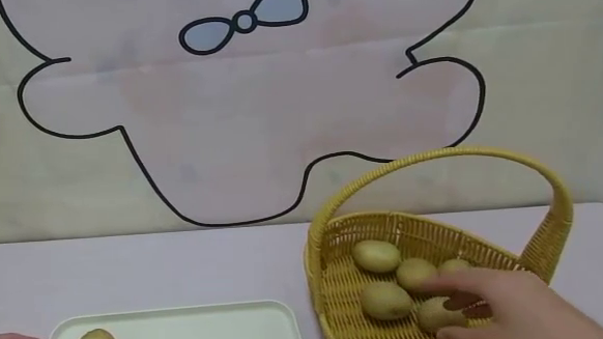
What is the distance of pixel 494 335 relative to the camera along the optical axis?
46.7 cm

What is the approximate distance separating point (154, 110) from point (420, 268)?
1.330 ft

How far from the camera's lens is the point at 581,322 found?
439mm

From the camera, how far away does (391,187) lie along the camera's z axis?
2.551ft

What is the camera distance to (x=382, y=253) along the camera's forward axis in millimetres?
680

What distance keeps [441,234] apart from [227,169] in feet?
0.967

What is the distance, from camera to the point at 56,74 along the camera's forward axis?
55.8cm

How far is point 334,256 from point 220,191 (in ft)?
0.623

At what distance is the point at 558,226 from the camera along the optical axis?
54.8 centimetres

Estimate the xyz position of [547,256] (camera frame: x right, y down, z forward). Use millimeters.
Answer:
(251, 99, 585)

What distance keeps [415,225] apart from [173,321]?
346 millimetres

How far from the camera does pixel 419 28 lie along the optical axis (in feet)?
2.117

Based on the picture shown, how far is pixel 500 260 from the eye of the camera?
0.653m

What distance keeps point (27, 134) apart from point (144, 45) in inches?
8.52

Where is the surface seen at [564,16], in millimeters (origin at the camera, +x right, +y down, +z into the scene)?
(309, -207, 655)

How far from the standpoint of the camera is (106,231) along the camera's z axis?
2.372ft

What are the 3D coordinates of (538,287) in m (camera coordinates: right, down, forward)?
(0.190, 0.107, 0.463)
